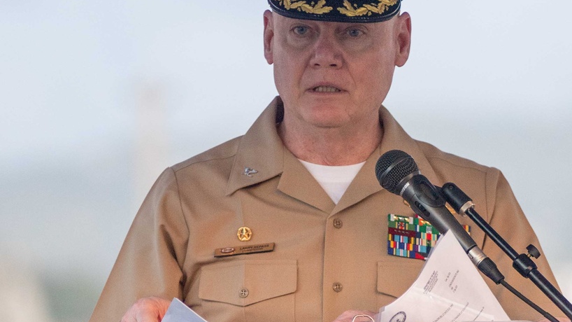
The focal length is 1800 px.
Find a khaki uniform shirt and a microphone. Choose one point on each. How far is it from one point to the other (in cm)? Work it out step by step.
Khaki uniform shirt: pixel (298, 234), depth ≈ 245.2 cm
Microphone: pixel (429, 204), depth ≈ 196.3 cm
Difference in the image plane ≈ 15.7 cm
Depth difference = 245.2 - 196.3 = 48.9 cm
Straight-line distance = sqrt(difference in the image plane^2 + depth difference^2) = sqrt(15.7^2 + 48.9^2) = 51.4 cm
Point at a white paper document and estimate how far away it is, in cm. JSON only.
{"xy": [443, 295], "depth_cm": 177.5}
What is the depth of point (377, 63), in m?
2.442
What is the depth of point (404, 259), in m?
2.471
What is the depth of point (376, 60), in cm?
243.8
